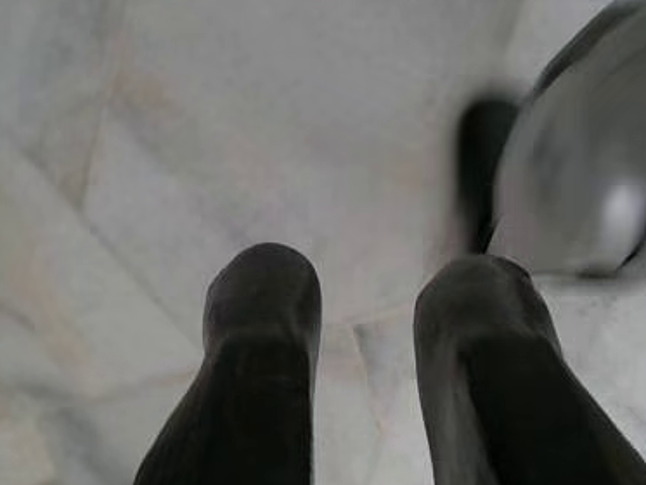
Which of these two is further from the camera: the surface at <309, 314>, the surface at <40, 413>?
The surface at <40, 413>.
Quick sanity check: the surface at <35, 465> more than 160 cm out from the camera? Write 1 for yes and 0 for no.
0
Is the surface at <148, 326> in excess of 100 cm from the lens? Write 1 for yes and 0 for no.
0
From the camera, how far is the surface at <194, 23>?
61.3 cm.
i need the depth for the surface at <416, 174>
61.1 cm.
